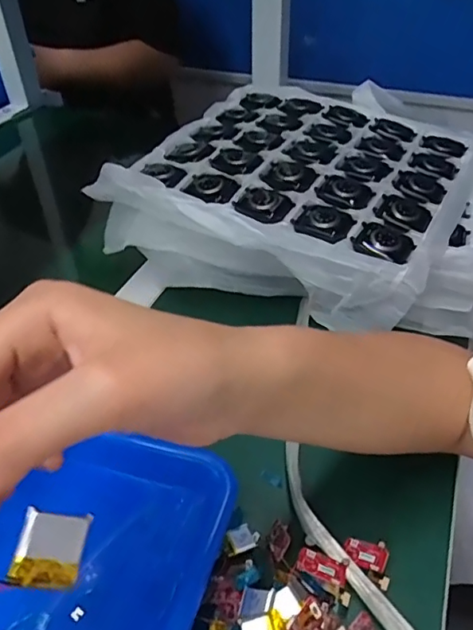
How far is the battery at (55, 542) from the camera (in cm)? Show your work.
Edge pixels: (58, 513), (39, 588)
Physical span ≈ 2.3 cm
Span in the image = sqrt((58 - 39)^2 + (588 - 513)^2) = 77 px
Focal length ≈ 520 px
Depth = focal length * physical span / span in the image = 520 * 2.3 / 77 = 15.5 cm
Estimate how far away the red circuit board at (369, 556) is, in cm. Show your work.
Edge pixels: (343, 545), (388, 559)
Physical span ≈ 2.9 cm
Span in the image = sqrt((388 - 343)^2 + (559 - 545)^2) = 47 px
Depth = focal length * physical span / span in the image = 520 * 2.9 / 47 = 32.1 cm
